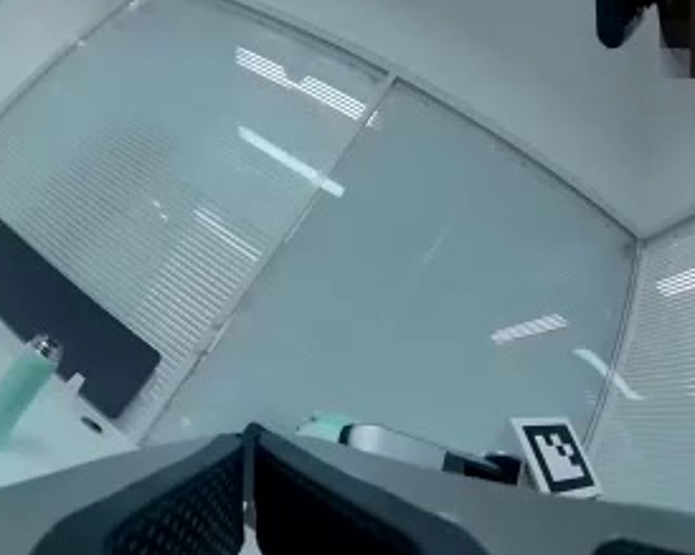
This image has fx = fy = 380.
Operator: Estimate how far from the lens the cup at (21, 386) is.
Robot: 0.446 m
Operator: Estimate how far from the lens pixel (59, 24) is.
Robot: 1.473 m
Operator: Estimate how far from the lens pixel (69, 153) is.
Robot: 1.128 m
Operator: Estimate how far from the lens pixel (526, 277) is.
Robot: 1.400 m
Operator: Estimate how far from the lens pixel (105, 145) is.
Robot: 1.167 m
